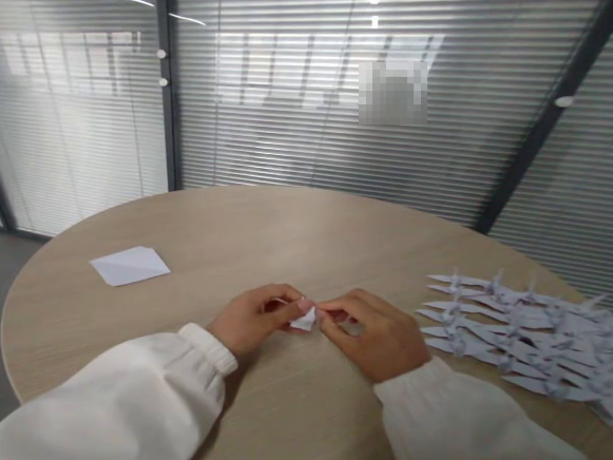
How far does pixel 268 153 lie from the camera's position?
3.924 ft

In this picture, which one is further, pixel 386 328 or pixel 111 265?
pixel 111 265

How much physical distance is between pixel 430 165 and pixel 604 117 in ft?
1.325

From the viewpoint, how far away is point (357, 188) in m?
1.253

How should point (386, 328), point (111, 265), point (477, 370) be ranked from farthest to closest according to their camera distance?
point (111, 265), point (477, 370), point (386, 328)

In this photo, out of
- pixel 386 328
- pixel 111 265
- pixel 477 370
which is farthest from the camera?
pixel 111 265

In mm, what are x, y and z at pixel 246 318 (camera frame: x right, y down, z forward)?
(-57, 109, 314)

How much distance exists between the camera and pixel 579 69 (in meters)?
0.945

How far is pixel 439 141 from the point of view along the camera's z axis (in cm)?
118.2

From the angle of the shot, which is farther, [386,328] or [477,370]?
[477,370]

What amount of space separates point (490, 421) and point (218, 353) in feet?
0.668

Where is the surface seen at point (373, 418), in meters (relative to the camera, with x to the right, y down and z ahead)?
(0.054, 0.219, 0.323)

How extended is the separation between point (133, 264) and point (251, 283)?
18.3 centimetres

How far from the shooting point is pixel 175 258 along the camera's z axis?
0.521 meters

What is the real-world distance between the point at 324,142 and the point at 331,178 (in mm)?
171

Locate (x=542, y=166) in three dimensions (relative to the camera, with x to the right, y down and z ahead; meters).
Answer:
(0.640, -0.241, 1.088)

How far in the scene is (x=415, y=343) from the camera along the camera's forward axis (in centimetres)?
31.8

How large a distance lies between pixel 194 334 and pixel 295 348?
0.460 ft

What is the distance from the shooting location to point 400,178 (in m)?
1.212

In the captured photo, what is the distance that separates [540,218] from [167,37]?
4.519ft

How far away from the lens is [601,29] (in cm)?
88.3

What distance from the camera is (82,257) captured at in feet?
1.555
